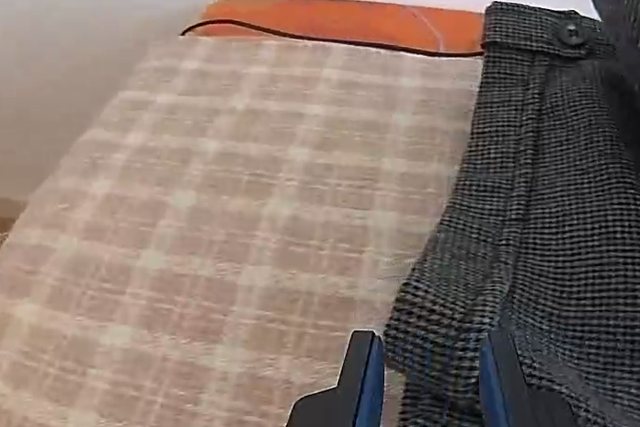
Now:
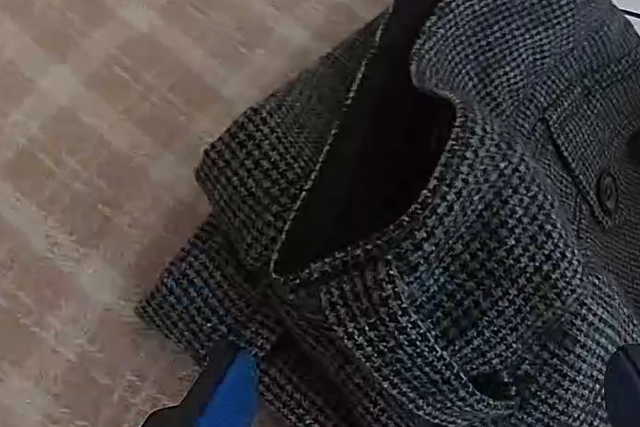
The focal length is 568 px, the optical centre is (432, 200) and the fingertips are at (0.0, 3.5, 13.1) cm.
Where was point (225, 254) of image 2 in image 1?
[436, 408]
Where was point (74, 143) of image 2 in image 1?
[267, 395]
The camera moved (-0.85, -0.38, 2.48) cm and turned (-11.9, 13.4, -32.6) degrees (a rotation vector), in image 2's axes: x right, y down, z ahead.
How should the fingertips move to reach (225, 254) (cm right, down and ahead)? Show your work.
Match in image 1: (436, 408)
Lens distortion: too large to triangulate
Estimated depth ≈ 13.3 cm
Right of the camera ≈ -5.1 cm
Down from the camera ≈ 1.3 cm
Offset = (right, down, depth) - fingertips = (-5.1, 1.3, 13.3) - (0.0, 3.5, 13.1) = (-5.1, -2.2, 0.2) cm
Would closing now pinch that exact spot? no
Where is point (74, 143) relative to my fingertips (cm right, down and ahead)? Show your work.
Match in image 1: (267, 395)
Lens distortion: too large to triangulate
Estimated depth ≈ 14.0 cm
Right of the camera ≈ -10.3 cm
Down from the camera ≈ -1.7 cm
Offset = (right, down, depth) - fingertips = (-10.3, -1.7, 14.0) - (0.0, 3.5, 13.1) = (-10.3, -5.2, 0.9) cm
Would closing now pinch that exact spot? no
